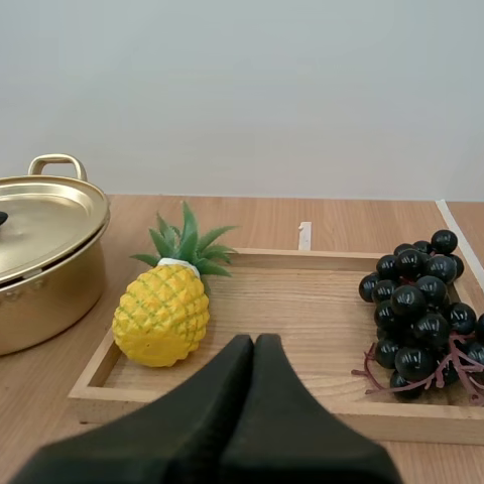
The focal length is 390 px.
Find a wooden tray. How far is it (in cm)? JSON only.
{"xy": [298, 294], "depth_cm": 32.2}
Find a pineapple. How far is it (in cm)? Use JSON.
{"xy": [161, 317], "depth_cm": 22.8}
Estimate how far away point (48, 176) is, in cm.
35.2
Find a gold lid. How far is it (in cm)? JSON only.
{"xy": [56, 212], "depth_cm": 30.9}
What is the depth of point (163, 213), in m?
0.45
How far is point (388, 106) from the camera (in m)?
0.42
